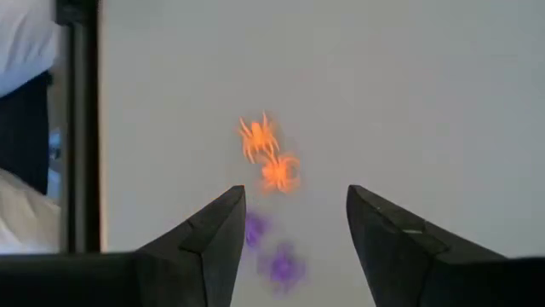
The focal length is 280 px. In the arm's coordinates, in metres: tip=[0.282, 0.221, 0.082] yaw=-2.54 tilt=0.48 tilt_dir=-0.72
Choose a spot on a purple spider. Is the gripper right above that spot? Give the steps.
Purple spider: at (284, 267)
Going straight down, the gripper lands at: (302, 193)
Error right in the picture ≈ -0.012 m
Error up in the picture ≈ -0.050 m
Picture right, in the arm's axes = (cos(yaw), sin(yaw)) = (cos(-2.54), sin(-2.54)) = (-0.824, -0.566)
Picture up, in the arm's axes = (-sin(yaw), cos(yaw)) = (0.566, -0.824)
Move = error right · picture right + error up · picture up = -0.012 · (-0.824, -0.566) + (-0.050) · (0.566, -0.824) = (-0.018, 0.048) m
Goal = tip + move = (0.282, 0.221) + (-0.018, 0.048) = (0.264, 0.269) m
Distance to move = √((-0.018)² + 0.048²) = 0.051 m
Lined up (within 0.02 m)? 0.051 ≥ 0.02, so no
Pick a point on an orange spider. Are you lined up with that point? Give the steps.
Orange spider: at (258, 139)
Going straight down, the gripper lands at: (302, 193)
Error right in the picture ≈ -0.030 m
Error up in the picture ≈ 0.038 m
Picture right, in the arm's axes = (cos(yaw), sin(yaw)) = (cos(-2.54), sin(-2.54)) = (-0.824, -0.566)
Picture up, in the arm's axes = (-sin(yaw), cos(yaw)) = (0.566, -0.824)
Move = error right · picture right + error up · picture up = -0.030 · (-0.824, -0.566) + 0.038 · (0.566, -0.824) = (0.046, -0.014) m
Goal = tip + move = (0.282, 0.221) + (0.046, -0.014) = (0.328, 0.207) m
Distance to move = √(0.046² + (-0.014)²) = 0.048 m
Lined up (within 0.02 m)? 0.048 ≥ 0.02, so no
